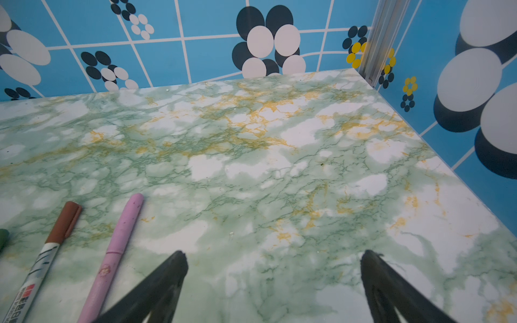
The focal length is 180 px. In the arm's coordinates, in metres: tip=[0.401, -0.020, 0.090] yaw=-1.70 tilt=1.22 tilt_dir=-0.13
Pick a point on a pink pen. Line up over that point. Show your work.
Pink pen: pixel (92, 306)
Going straight down, the gripper lands at: (272, 289)
Offset right in the picture ≈ -0.140 m
Offset up in the picture ≈ -0.009 m
Picture right, in the arm's axes = (cos(yaw), sin(yaw)) = (cos(-1.70), sin(-1.70)) = (-0.129, -0.992)
Picture up, in the arm's axes = (-sin(yaw), cos(yaw)) = (0.992, -0.129)
Move = offset right × picture right + offset up × picture up = -0.140 × (-0.129, -0.992) + (-0.009) × (0.992, -0.129) = (0.009, 0.140) m
New position = tip + move = (0.401, -0.020) + (0.009, 0.140) = (0.410, 0.120) m
Distance to move = √(0.009² + 0.140²) = 0.140 m
Lined up already (within 0.02 m)? 0.140 ≥ 0.02, so no
